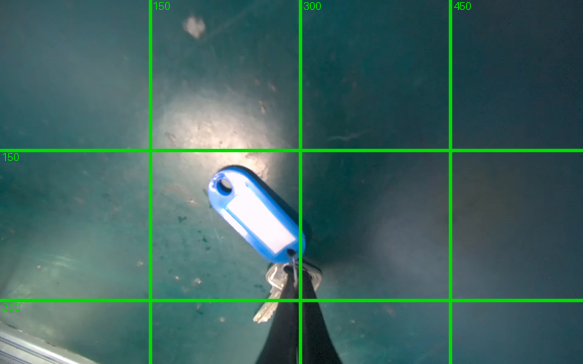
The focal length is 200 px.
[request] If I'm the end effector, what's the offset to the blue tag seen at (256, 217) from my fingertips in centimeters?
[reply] left by 1.4 cm, up by 3.2 cm, forward by 0.5 cm
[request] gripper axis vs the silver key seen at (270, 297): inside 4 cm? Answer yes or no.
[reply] yes
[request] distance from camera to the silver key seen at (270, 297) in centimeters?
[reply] 10.8 cm
